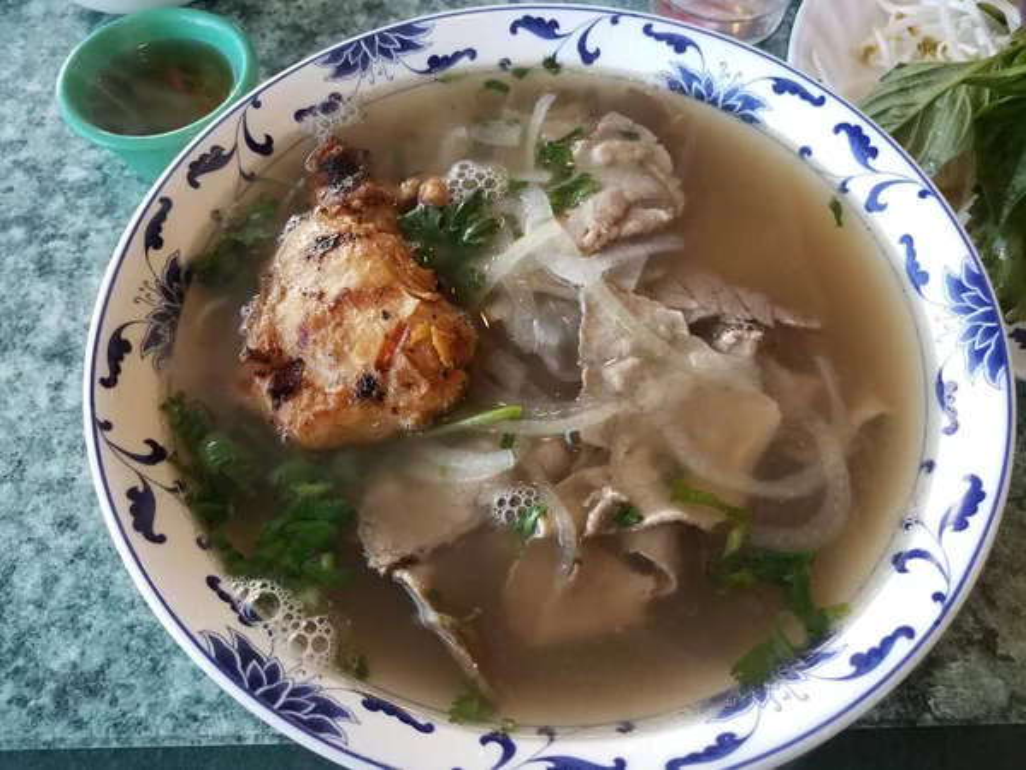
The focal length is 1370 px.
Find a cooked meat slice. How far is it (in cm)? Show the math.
Position in the image: (354, 319)
Opposite edges: (334, 141), (365, 442)
Span in pixels = sqrt((365 - 334)^2 + (442 - 141)^2) = 303 px
Real span: about 8.0 cm
Distance from the camera = focal length * real span / span in pixels = 1370 * 8.0 / 303 = 36.2 cm
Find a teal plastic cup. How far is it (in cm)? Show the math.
Position in the image: (132, 38)
Opposite edges: (67, 122), (241, 33)
Span in pixels = sqrt((241 - 67)^2 + (122 - 33)^2) = 195 px
Real span: about 6.2 cm
Distance from the camera = focal length * real span / span in pixels = 1370 * 6.2 / 195 = 43.6 cm
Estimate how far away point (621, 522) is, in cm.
35.8
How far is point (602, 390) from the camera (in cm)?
37.5
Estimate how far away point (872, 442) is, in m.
0.371
